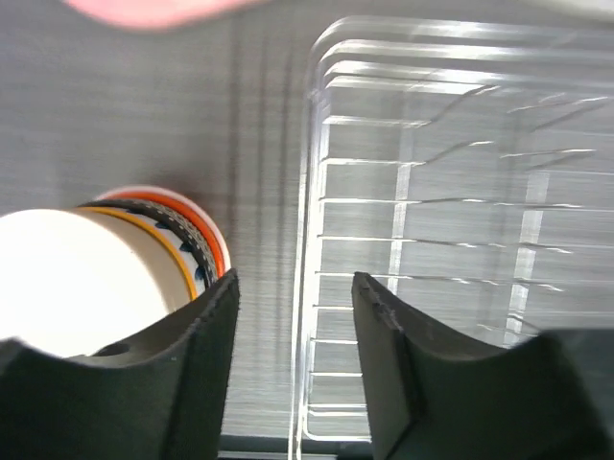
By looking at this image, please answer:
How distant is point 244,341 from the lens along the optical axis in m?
0.339

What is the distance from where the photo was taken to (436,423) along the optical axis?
0.216 ft

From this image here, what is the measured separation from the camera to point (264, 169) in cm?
30.9

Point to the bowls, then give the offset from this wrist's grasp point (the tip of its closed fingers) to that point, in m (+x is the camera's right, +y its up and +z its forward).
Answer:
(87,278), offset (-0.093, -0.002, 0.014)

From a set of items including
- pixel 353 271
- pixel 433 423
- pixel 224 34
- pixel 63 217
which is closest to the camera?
pixel 433 423

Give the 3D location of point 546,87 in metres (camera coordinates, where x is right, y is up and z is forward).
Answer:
(0.196, 0.119, 0.306)

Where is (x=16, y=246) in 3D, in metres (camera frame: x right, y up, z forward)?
(-0.125, -0.006, 0.160)

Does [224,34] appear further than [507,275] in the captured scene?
No

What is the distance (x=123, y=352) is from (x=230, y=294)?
54mm

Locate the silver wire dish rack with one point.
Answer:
[317,192]

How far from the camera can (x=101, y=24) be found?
0.923 ft

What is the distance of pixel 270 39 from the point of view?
289 millimetres

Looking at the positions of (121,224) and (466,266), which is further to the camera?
(466,266)

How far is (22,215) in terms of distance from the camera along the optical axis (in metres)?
0.158

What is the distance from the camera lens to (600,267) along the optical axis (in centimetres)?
33.9

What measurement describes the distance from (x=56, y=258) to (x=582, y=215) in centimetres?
39.0

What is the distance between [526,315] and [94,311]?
1.148ft

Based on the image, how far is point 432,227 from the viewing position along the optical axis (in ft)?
1.065

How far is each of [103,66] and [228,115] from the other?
0.102 meters
